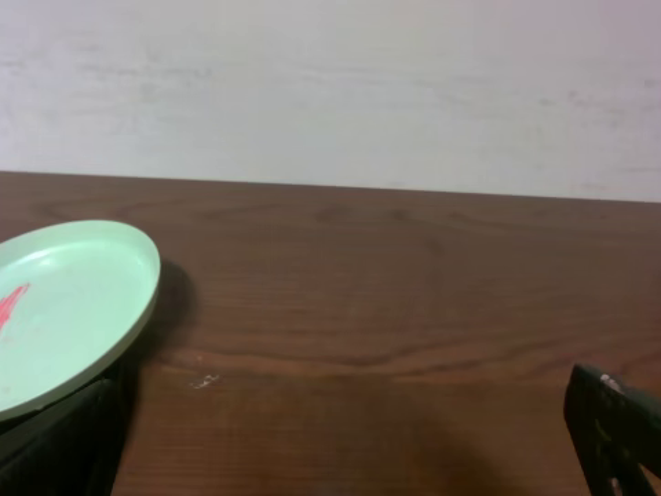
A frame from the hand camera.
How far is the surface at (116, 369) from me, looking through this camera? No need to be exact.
Approx. 31 centimeters.

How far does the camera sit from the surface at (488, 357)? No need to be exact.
Approx. 35 centimeters.

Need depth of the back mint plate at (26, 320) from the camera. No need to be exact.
Approx. 33 centimeters.

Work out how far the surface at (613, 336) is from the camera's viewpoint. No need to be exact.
Approx. 38 centimeters.

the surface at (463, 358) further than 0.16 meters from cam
Yes.

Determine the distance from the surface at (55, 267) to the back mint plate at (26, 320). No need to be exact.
Approx. 5 centimeters.

